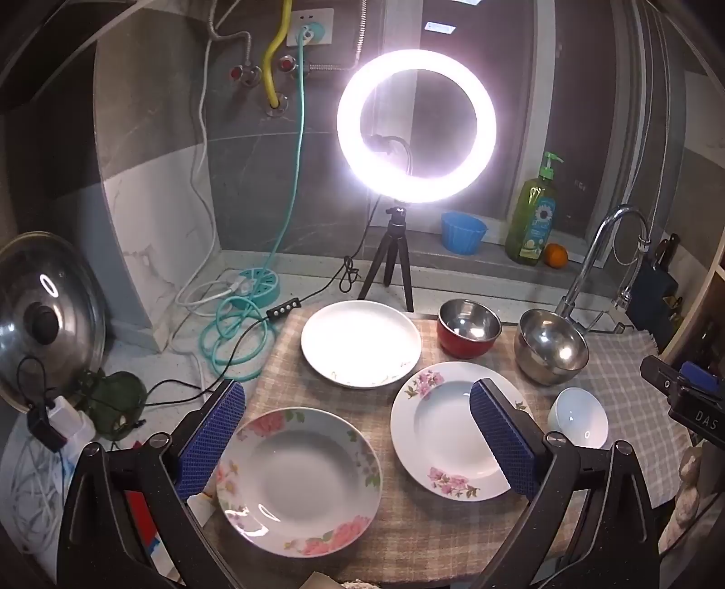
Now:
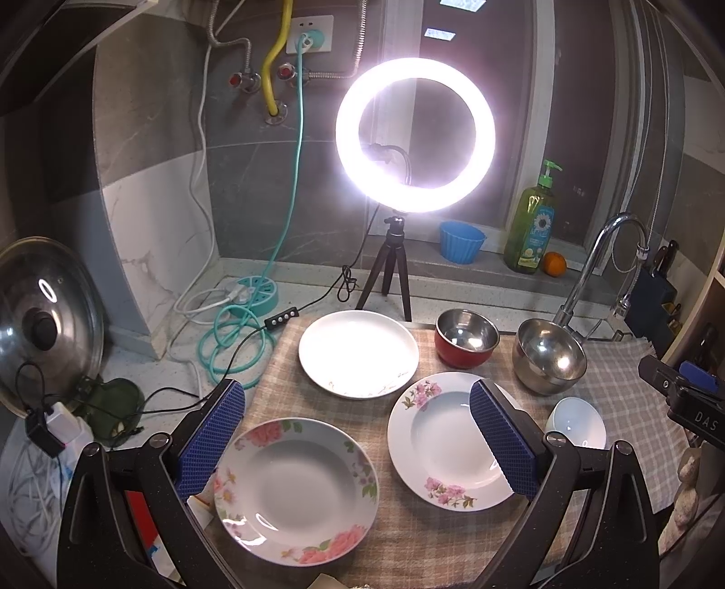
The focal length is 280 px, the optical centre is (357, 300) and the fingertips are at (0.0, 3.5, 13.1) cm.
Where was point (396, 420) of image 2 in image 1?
[399, 410]
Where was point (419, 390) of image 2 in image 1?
[422, 380]
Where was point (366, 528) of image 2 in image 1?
[369, 518]
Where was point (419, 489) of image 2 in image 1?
[423, 479]
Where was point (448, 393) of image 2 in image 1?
[451, 382]
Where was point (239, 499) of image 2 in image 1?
[242, 490]
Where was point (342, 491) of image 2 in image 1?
[345, 481]
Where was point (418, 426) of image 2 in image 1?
[421, 415]
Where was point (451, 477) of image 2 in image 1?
[454, 467]
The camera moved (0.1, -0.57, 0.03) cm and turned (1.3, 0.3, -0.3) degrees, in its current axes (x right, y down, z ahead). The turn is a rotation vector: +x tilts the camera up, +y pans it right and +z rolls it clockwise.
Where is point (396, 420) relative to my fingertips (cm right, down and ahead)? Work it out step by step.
In image 1: (399, 410)
Lens distortion: small
Without the rotation = (399, 410) rotated by (-1.3, -0.3, 0.3) degrees = (397, 418)
Disparity in y = 418 - 420 = -2 px, too small to triangulate
Depth by eye ≈ 30.5 cm
Right of the camera ≈ 4.6 cm
Down from the camera ≈ 14.1 cm
Offset = (right, down, depth) - fingertips = (4.6, 14.1, 30.5) - (0.0, 3.5, 13.1) = (4.6, 10.6, 17.4) cm
Between the fingers? no
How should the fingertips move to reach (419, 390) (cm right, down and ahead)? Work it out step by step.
In image 1: (422, 380)
Lens distortion: small
Without the rotation = (422, 380) rotated by (-1.3, -0.3, 0.3) degrees = (420, 387)
Disparity in y = 387 - 390 = -3 px, too small to triangulate
Depth by eye ≈ 34.1 cm
Right of the camera ≈ 8.0 cm
Down from the camera ≈ 11.6 cm
Offset = (right, down, depth) - fingertips = (8.0, 11.6, 34.1) - (0.0, 3.5, 13.1) = (8.0, 8.1, 21.0) cm
Between the fingers? no
